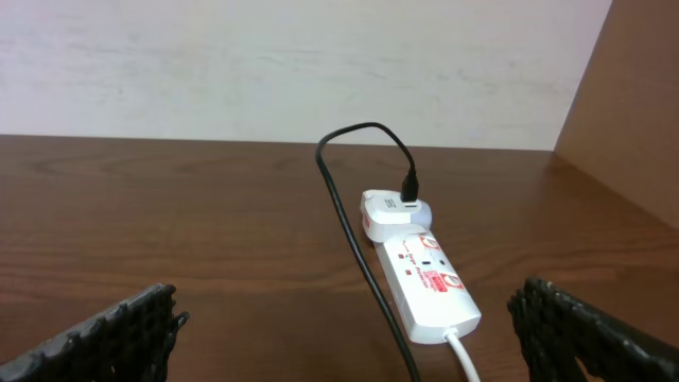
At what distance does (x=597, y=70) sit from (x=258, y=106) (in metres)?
0.61

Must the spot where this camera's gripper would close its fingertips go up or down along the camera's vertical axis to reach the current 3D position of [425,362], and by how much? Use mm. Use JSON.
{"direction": "down", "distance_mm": 100}

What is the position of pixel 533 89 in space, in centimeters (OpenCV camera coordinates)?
(37.0, -18.7, 64.2)

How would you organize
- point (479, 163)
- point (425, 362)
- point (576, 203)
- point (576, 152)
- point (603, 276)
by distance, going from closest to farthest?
point (425, 362) < point (603, 276) < point (576, 203) < point (479, 163) < point (576, 152)

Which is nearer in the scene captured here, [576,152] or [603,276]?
[603,276]

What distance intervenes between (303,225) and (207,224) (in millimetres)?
110

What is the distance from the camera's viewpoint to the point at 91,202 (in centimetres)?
41.0

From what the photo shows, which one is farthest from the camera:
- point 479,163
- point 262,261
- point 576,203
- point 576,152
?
point 576,152

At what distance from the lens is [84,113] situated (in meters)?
0.55

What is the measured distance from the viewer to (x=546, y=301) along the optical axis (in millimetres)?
83

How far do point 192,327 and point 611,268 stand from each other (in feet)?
1.46

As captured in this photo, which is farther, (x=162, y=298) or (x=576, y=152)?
(x=576, y=152)

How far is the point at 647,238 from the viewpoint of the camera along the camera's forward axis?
0.45 metres

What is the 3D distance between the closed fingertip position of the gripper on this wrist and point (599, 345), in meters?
0.06

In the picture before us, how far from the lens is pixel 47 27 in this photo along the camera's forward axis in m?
0.48

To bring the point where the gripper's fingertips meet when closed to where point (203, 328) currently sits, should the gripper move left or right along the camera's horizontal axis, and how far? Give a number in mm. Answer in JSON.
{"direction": "left", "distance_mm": 107}

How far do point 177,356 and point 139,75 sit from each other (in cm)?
45.4

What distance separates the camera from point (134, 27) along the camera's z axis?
50.0 centimetres

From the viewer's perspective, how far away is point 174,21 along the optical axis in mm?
504

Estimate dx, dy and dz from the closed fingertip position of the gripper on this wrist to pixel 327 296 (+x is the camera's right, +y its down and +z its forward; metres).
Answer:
(-0.008, 0.064, 0.221)

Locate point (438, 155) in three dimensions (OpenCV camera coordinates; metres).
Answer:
(0.184, -0.061, 0.620)

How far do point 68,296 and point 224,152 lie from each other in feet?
1.02

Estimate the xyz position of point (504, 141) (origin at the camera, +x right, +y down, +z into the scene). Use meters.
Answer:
(0.340, -0.097, 0.693)

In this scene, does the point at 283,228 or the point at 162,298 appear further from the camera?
the point at 283,228

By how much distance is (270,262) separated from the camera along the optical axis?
0.35 meters

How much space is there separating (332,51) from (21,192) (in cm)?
46.3

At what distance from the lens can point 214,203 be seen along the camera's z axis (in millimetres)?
430
